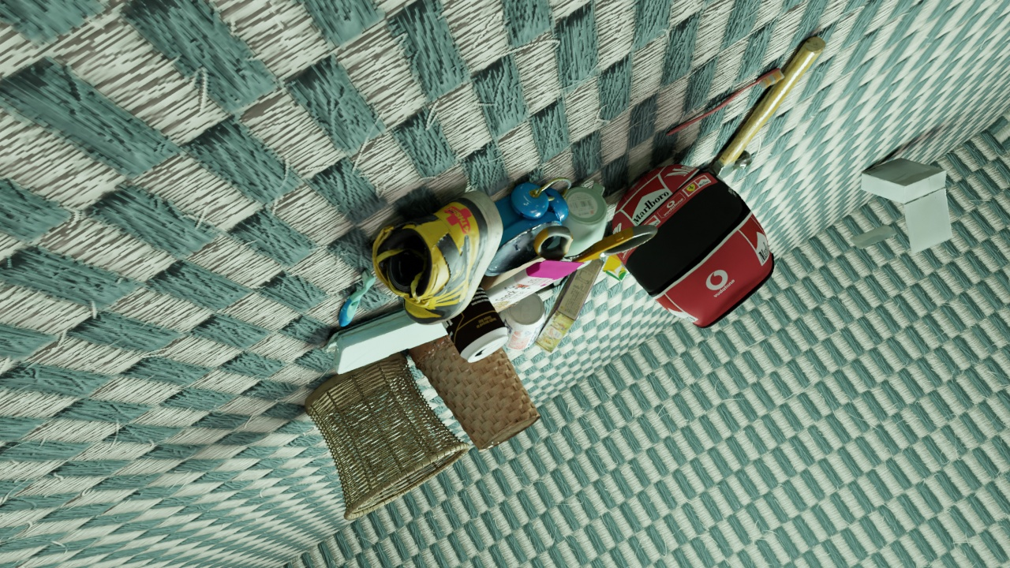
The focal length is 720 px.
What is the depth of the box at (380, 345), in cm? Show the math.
Endpoints: (333, 363), (443, 324)
Real span ≈ 16.5 cm
Apparent span = √((443 - 333)² + (363 - 324)²) = 117 px
Distance from the camera = focal length × real span / apparent span = 720 × 16.5 / 117 = 101.5 cm
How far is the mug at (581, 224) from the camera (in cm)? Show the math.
Endpoints: (582, 184), (582, 252)
Real span ≈ 9.3 cm
Apparent span = 252 - 184 = 68 px
Distance from the camera = focal length × real span / apparent span = 720 × 9.3 / 68 = 98.5 cm
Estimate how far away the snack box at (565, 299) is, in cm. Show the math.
Endpoints: (596, 259), (545, 351)
Real span ≈ 19.2 cm
Apparent span = √((596 - 545)² + (351 - 259)²) = 105 px
Distance from the camera = focal length × real span / apparent span = 720 × 19.2 / 105 = 131.7 cm
